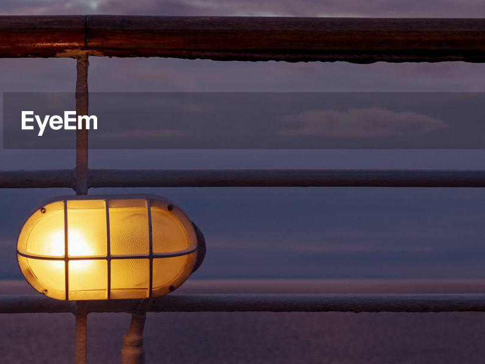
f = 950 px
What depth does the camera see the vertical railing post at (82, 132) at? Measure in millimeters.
1518
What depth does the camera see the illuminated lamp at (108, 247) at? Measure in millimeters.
1308
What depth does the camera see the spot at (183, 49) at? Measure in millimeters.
1487
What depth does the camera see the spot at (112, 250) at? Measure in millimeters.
1314
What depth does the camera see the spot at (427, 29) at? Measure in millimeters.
1479
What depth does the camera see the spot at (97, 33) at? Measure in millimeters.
1455
